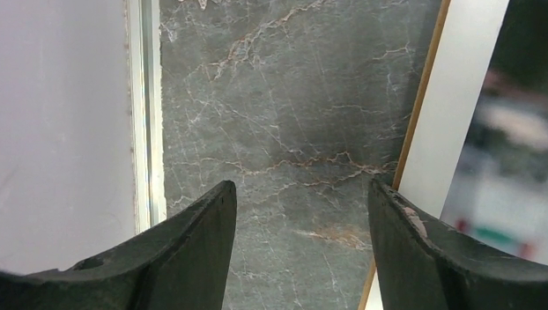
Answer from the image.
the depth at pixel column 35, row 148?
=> Roughly 24.1 cm from the viewpoint.
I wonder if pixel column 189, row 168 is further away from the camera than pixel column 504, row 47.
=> yes
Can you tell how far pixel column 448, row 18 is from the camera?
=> That's 11.8 cm.
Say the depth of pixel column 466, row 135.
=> Looks like 12.4 cm.
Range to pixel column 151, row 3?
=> Approximately 19.5 cm.
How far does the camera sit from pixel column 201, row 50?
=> It's about 18.1 cm away.
